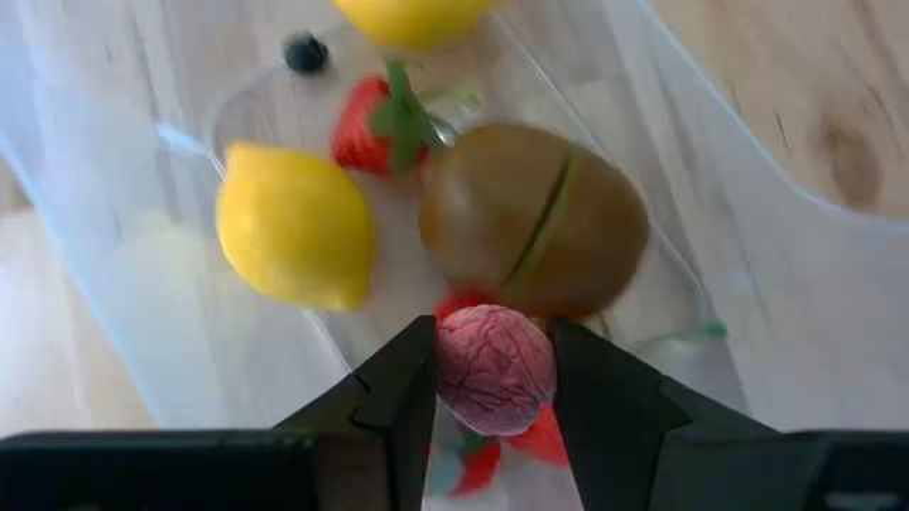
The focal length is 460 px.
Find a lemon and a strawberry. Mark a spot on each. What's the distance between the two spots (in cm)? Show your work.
Lemon: pixel (291, 215), depth ≈ 12.5 cm
Strawberry: pixel (384, 136), depth ≈ 14.2 cm
Offset across the image ≈ 3.4 cm
Depth offset = 14.2 - 12.5 = 1.7 cm
Distance = √(offset across the image² + depth offset²) = √(3.4² + 1.7²) = 3.8 cm
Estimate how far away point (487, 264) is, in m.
0.13
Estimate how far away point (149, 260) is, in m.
0.16
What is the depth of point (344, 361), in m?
0.16
